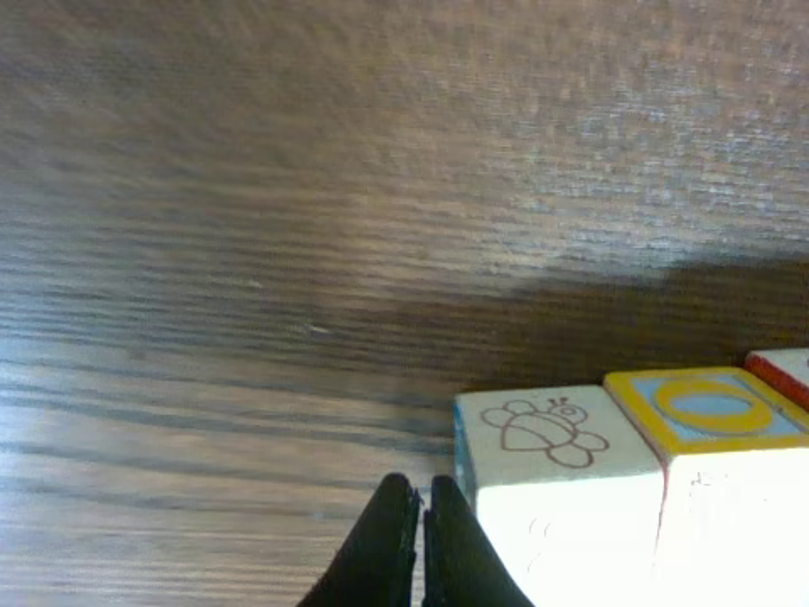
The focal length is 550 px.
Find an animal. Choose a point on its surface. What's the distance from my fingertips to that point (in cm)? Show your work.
Where the fingertips would meet: pixel (415, 502), depth ≈ 9.5 cm
Animal: pixel (540, 430), depth ≈ 9.9 cm
Forward = object depth − fingertip depth = 9.9 − 9.5 = 0.4 cm
Right of the fingertips ≈ 2.3 cm
Down from the fingertips ≈ -1.2 cm
Straight-line distance = √(forward² + right² + down²) = √(0.4² + 2.3² + (-1.2)²) = 2.6 cm
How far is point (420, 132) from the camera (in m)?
0.097
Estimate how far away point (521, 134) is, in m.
0.098
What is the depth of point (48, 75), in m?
0.091
